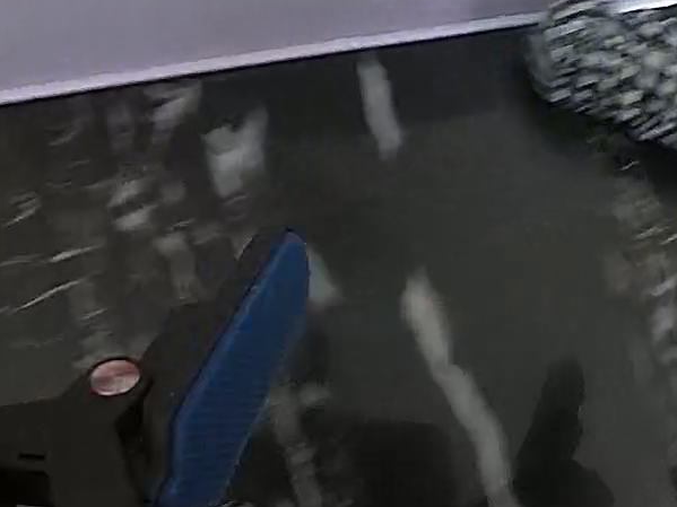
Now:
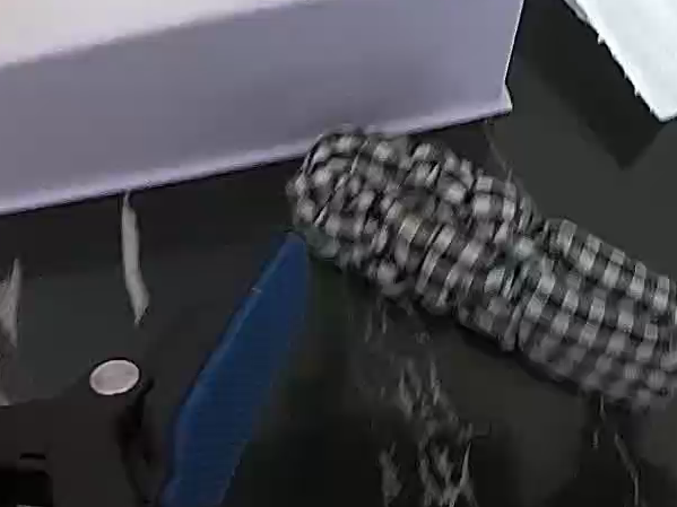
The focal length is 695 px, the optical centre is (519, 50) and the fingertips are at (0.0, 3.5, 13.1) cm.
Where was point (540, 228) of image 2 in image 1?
out of view
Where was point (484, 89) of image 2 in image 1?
out of view
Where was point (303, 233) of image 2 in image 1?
[551, 73]
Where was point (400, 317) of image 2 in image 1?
[613, 148]
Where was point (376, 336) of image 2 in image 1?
[592, 163]
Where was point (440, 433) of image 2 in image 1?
[649, 237]
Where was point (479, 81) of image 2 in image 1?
out of view
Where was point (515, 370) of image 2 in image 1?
out of view
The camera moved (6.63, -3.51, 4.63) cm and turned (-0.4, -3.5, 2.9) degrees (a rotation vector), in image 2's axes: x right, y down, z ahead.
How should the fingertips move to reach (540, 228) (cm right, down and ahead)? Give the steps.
Same point in image 1: out of view, so can't triangulate
Depth: about 14.1 cm
Right of the camera = (x - centre x) * depth / focal length = (540 - 519) * 14.1 / 695 = 0.4 cm
Down from the camera = (y - centre y) * depth / focal length = (228 - 50) * 14.1 / 695 = 3.6 cm
Offset = (right, down, depth) - fingertips = (0.4, 3.6, 14.1) - (0.0, 3.5, 13.1) = (0.4, 0.1, 1.0) cm
If I closed now, would that point be between the fingertips? maybe
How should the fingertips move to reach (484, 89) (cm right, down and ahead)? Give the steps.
Same point in image 1: out of view, so can't triangulate
Depth: about 17.0 cm
Right of the camera = (x - centre x) * depth / focal length = (484 - 519) * 17.0 / 695 = -0.9 cm
Down from the camera = (y - centre y) * depth / focal length = (89 - 50) * 17.0 / 695 = 1.0 cm
Offset = (right, down, depth) - fingertips = (-0.9, 1.0, 17.0) - (0.0, 3.5, 13.1) = (-0.9, -2.5, 3.9) cm
If I closed now, would that point be between the fingertips? no
